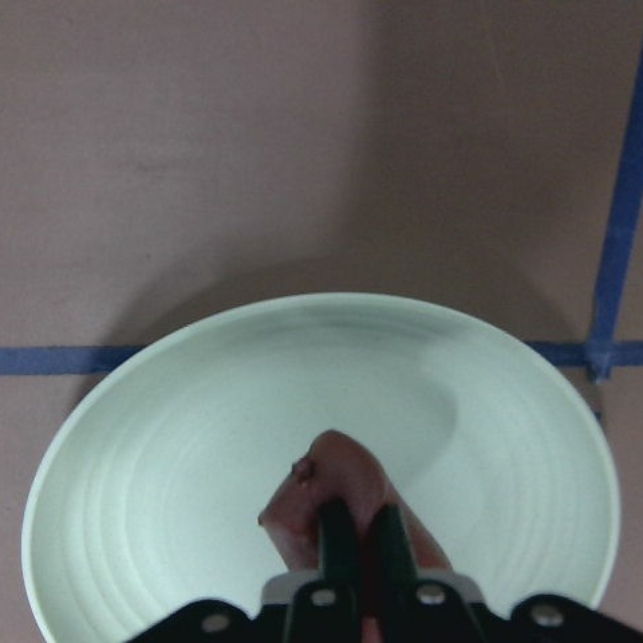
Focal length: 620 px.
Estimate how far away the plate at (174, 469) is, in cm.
20.0
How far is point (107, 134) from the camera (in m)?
0.18
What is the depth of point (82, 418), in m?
0.19
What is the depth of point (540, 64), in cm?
17.9
